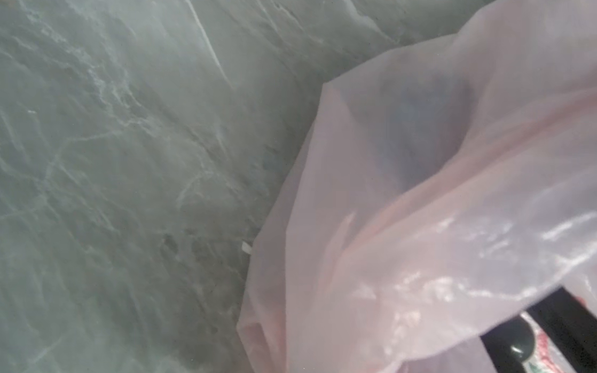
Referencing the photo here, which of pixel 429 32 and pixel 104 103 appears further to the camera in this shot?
pixel 429 32

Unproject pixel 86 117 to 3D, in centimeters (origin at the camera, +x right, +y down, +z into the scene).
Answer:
(-8.0, -2.5, 14.0)

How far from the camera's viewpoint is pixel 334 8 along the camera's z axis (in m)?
0.179

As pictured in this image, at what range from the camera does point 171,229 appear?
0.144 meters

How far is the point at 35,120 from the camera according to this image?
0.444 ft

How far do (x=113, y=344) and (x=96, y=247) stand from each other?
3.4cm

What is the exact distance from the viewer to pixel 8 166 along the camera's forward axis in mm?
131

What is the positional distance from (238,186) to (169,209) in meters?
0.029

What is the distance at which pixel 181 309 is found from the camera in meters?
0.141

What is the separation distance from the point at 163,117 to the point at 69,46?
0.136 ft

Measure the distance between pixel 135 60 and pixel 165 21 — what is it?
0.068 ft

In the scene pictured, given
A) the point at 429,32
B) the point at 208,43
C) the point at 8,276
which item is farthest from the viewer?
the point at 429,32

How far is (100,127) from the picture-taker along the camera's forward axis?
5.56 inches

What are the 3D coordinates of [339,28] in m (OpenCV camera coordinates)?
(0.021, -0.074, 0.179)

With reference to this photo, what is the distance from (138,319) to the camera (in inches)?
5.37

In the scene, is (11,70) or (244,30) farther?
(244,30)

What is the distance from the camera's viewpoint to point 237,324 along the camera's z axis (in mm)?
146

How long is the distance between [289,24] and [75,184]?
0.111 metres

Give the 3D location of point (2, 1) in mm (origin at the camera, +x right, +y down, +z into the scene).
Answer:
(-109, -64, 138)

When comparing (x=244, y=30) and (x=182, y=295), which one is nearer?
(x=182, y=295)

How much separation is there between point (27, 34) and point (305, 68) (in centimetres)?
10.8

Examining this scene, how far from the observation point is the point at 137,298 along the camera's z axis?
0.137m

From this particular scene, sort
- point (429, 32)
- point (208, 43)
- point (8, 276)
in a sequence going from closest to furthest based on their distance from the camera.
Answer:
point (8, 276)
point (208, 43)
point (429, 32)
